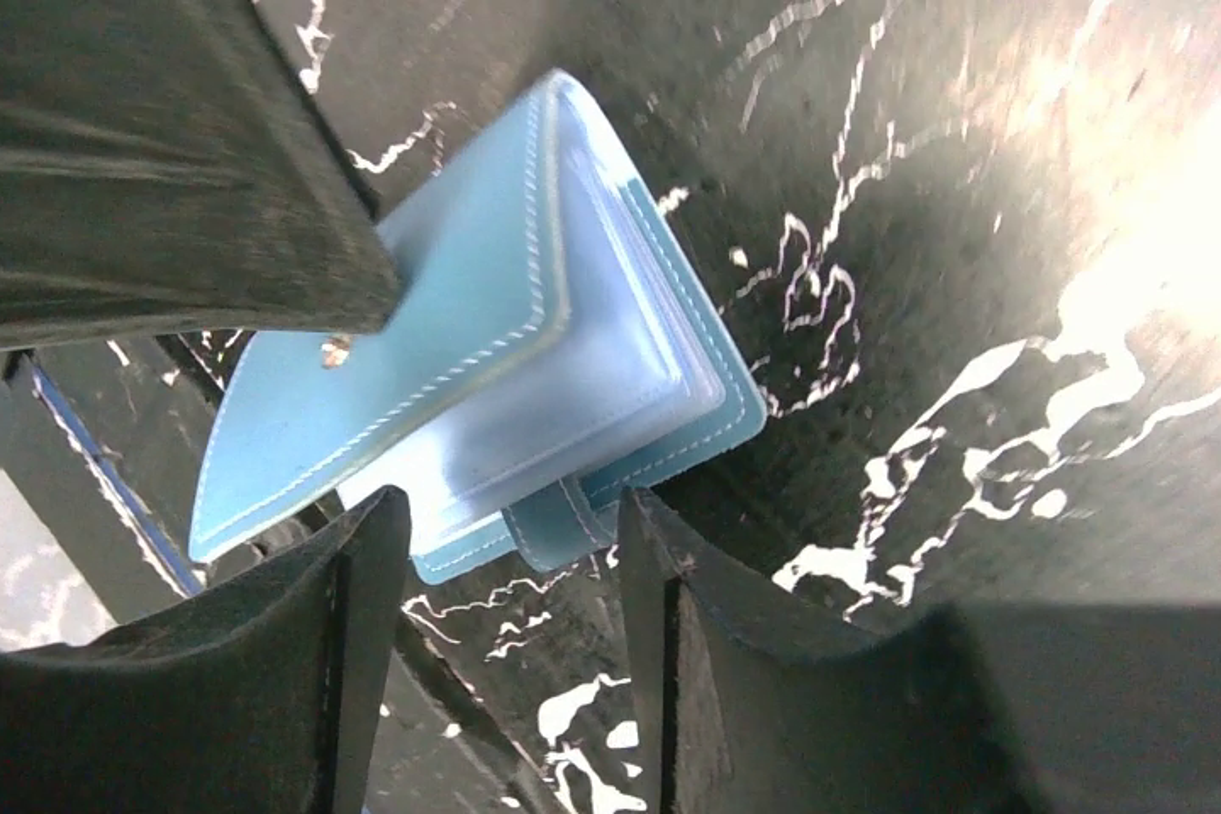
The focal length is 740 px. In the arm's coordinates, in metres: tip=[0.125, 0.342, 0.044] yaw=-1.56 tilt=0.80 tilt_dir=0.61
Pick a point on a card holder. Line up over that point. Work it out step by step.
Card holder: at (528, 457)
Spot straight below the gripper: (511, 499)
Gap right in the picture ≈ 0.004 m
Gap up in the picture ≈ 0.010 m
Picture right, in the arm's axes = (cos(yaw), sin(yaw)) = (cos(-1.56), sin(-1.56)) = (0.011, -1.000)
Picture up, in the arm's axes = (-sin(yaw), cos(yaw)) = (1.000, 0.011)
Move = gap right × picture right + gap up × picture up = 0.004 × (0.011, -1.000) + 0.010 × (1.000, 0.011) = (0.010, -0.004) m
Goal = tip + move = (0.125, 0.342) + (0.010, -0.004) = (0.135, 0.338) m
Distance to move = √(0.010² + (-0.004)²) = 0.011 m
Lined up before moving (within 0.02 m)? 0.011 < 0.02, so yes
